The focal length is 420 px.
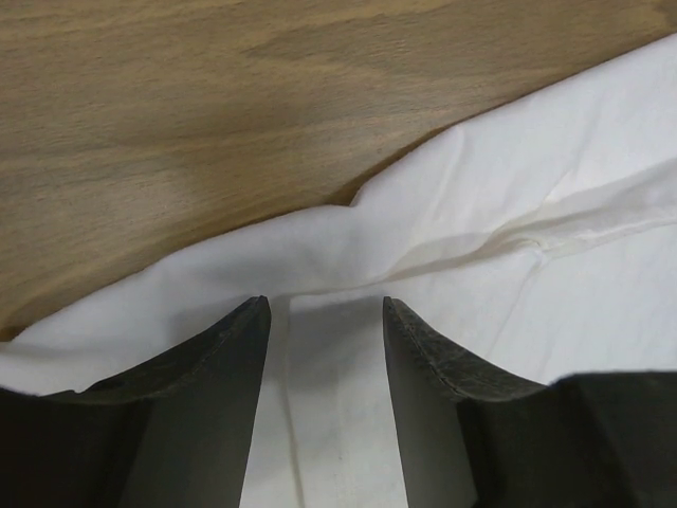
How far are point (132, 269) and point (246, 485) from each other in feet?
0.318

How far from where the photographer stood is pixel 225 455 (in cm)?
10.2

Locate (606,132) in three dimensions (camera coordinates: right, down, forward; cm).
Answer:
(11.8, -5.7, 18.2)

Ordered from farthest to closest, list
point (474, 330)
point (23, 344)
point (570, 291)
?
point (570, 291), point (474, 330), point (23, 344)

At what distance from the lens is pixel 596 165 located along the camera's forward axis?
0.608 ft

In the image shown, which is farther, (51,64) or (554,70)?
(554,70)

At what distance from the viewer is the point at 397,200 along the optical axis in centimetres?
15.7

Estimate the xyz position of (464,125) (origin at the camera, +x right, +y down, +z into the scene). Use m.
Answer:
(0.049, -0.053, 0.162)

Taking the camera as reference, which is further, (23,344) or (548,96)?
(548,96)

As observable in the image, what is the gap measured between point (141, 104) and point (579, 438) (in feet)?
0.498

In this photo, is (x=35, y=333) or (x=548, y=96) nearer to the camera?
(x=35, y=333)

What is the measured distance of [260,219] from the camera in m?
0.157

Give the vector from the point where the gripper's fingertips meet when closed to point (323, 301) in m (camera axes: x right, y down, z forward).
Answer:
(-0.001, -0.001, 0.001)

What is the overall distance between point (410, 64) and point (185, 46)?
83mm

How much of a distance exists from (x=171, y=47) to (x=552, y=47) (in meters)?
0.155

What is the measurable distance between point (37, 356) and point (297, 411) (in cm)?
9.1

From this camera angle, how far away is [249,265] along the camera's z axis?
14.3cm

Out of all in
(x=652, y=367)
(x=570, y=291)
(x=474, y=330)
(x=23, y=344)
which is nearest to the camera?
(x=23, y=344)

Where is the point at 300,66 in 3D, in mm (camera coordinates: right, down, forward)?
(-15, -71, 151)

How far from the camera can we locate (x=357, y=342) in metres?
0.161

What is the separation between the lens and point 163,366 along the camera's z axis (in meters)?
0.085

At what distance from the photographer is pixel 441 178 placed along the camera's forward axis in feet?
0.534

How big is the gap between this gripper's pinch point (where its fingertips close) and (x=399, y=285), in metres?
0.029

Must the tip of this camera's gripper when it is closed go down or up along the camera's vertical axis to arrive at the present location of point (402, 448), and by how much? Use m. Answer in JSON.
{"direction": "down", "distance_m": 0.039}

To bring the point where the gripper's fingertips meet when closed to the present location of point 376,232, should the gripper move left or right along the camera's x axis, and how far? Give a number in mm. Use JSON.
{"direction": "right", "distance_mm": 19}

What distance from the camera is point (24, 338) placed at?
0.418 feet

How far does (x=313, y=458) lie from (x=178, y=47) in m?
0.165
